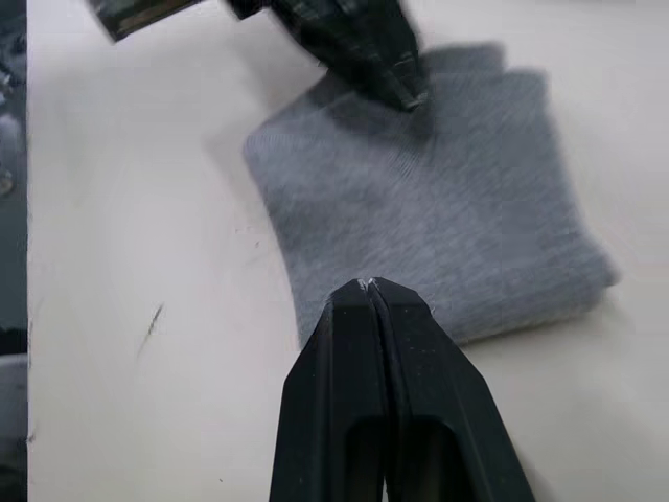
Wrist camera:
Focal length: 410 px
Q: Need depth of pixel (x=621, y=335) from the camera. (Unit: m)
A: Estimated at 0.113 m.
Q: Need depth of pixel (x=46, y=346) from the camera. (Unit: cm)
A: 14.7 cm from the camera.
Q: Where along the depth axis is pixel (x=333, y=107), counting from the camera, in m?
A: Roughly 0.163 m from the viewpoint.
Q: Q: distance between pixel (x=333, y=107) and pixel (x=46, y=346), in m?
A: The distance is about 0.141 m.
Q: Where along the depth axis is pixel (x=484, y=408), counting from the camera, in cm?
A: Around 6.1 cm.
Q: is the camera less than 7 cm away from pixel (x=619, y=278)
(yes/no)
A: No
